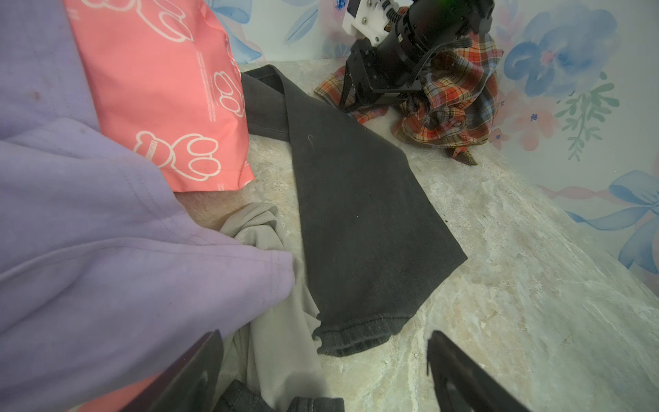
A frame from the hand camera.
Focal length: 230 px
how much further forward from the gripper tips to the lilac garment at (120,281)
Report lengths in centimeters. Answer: Around 4.4 cm
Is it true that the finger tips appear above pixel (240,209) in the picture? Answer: No
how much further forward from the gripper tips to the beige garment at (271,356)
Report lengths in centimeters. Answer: Around 5.3 cm
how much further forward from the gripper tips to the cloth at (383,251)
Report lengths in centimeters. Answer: Around 16.1 cm
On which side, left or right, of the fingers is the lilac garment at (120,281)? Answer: Left
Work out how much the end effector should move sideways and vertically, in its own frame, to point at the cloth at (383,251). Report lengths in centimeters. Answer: Right: 7.2 cm; down: 7.4 cm
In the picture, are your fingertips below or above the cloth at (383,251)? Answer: Below
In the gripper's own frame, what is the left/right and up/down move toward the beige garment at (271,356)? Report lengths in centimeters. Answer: Left: 4.0 cm; down: 8.9 cm
